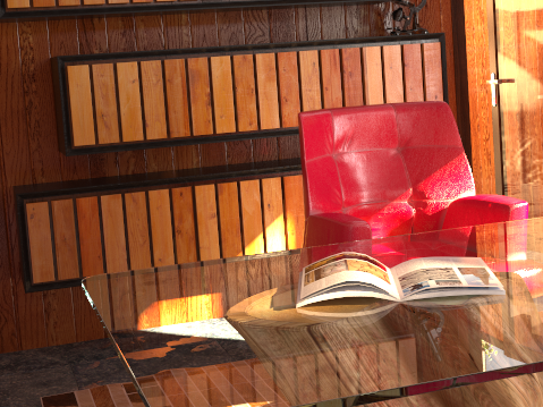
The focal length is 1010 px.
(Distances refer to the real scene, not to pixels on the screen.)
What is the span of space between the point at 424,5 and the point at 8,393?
2346 mm

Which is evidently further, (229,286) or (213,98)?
(213,98)

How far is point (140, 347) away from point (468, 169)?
181 cm

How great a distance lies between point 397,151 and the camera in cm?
350

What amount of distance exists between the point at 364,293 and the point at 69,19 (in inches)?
101

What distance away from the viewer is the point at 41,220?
3.92 metres

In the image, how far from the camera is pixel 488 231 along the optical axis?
8.85 feet

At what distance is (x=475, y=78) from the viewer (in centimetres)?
606

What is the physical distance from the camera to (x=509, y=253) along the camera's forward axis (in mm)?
2403

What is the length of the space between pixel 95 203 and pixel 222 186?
20.2 inches

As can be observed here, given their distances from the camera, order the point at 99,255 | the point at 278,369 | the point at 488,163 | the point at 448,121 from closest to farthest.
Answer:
the point at 278,369 → the point at 448,121 → the point at 99,255 → the point at 488,163

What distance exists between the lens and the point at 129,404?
349 centimetres

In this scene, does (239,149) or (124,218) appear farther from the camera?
(239,149)

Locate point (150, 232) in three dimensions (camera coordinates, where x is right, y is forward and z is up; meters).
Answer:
(-0.49, 4.08, -0.12)

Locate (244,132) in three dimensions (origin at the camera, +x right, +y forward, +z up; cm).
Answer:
(-11, 414, 29)

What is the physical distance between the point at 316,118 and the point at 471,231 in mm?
824

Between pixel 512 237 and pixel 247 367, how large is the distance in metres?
1.15

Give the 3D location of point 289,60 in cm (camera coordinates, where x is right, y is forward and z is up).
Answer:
(7, 413, 59)

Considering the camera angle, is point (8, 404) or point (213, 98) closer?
point (8, 404)

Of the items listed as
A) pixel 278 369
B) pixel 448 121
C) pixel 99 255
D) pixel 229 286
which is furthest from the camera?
pixel 99 255

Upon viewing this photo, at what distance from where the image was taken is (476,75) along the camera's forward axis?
6.04 m

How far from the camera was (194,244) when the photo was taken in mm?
4106

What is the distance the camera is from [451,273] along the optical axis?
213 centimetres
